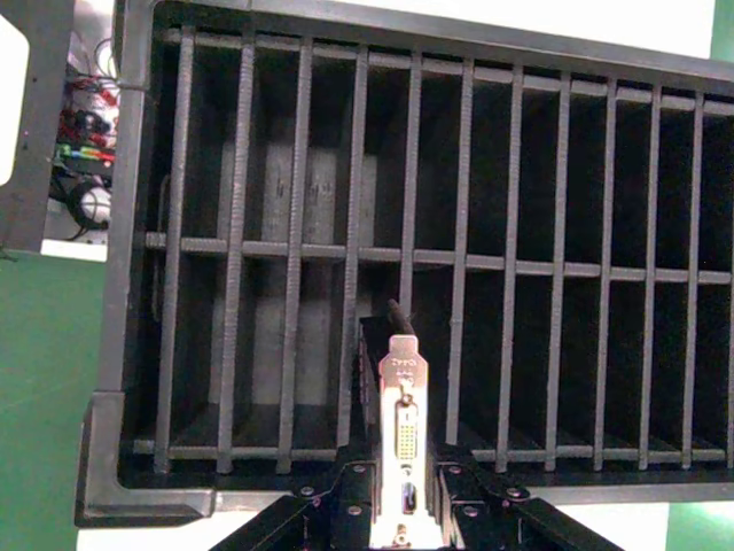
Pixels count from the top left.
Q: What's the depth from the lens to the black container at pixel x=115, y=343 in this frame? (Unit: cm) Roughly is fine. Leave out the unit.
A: 28
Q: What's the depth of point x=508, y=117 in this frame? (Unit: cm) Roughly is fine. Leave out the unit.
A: 35
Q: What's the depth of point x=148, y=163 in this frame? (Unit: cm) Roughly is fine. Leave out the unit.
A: 30
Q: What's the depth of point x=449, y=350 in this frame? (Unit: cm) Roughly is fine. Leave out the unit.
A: 34
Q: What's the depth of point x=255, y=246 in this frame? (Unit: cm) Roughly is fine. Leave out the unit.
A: 31
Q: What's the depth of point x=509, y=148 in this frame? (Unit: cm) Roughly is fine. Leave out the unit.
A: 35
